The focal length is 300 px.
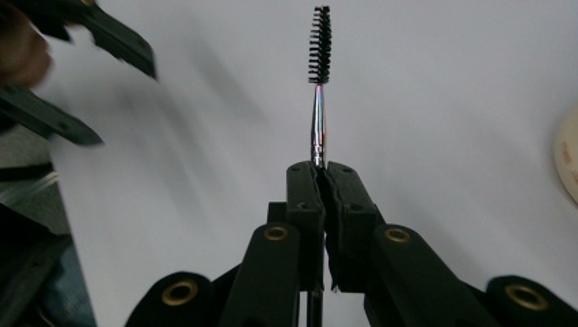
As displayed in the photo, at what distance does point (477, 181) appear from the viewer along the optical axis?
7.09 inches

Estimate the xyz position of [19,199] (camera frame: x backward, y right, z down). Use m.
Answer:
(-1.169, -1.067, 0.144)

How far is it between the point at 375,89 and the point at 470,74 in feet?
0.218

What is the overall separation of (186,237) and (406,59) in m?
0.213

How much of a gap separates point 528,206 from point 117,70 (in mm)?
363

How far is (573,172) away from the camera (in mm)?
153

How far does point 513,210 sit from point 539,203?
0.014 metres

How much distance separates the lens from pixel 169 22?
0.315m

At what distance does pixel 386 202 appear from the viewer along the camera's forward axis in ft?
0.616

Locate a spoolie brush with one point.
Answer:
(318, 64)

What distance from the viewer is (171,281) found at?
58 millimetres

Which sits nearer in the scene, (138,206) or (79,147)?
(138,206)

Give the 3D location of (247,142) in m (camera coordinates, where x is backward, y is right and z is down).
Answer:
(-0.232, -0.032, -0.016)

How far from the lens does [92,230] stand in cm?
23.2

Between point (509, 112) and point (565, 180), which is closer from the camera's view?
point (565, 180)

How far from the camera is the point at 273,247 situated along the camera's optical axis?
0.213 ft

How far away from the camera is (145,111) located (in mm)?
271

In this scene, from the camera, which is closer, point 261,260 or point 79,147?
point 261,260
